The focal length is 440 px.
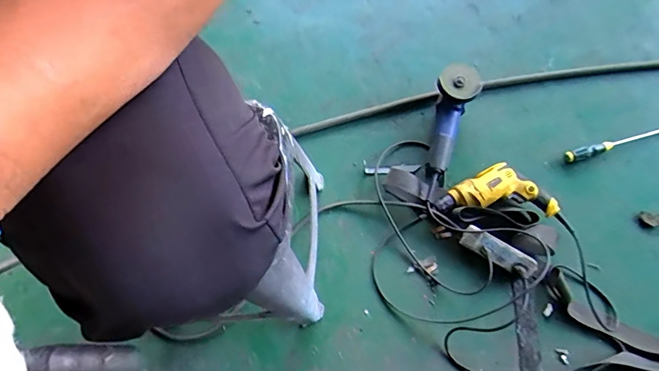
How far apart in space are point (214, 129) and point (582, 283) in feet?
3.354

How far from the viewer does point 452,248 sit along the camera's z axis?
104.8 centimetres

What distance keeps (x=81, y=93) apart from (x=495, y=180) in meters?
0.976

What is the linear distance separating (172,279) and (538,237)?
96.9cm

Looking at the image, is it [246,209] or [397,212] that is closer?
[246,209]

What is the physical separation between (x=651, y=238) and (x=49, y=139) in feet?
4.121

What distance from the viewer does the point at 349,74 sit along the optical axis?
3.984 ft

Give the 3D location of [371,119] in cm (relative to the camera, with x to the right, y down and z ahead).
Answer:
(11.1, -17.6, 118.1)

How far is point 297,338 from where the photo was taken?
1.004 meters

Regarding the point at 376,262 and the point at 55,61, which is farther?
the point at 376,262

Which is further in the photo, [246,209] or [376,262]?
[376,262]

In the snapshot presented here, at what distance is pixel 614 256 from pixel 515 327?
306 millimetres

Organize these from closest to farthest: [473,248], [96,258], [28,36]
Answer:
[28,36] → [96,258] → [473,248]

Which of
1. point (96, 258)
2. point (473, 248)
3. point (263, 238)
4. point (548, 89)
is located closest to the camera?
point (96, 258)

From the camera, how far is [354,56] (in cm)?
122.6

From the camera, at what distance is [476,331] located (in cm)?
97.9

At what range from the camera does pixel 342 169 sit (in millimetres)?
1168

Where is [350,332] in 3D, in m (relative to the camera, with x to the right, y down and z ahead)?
(0.048, 0.333, 1.008)

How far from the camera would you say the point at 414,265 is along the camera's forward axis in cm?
104.3

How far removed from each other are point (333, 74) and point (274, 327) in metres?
0.676

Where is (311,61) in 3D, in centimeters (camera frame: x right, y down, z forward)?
(-5.2, -35.0, 125.4)

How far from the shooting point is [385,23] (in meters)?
1.286

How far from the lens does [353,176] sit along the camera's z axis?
3.767ft
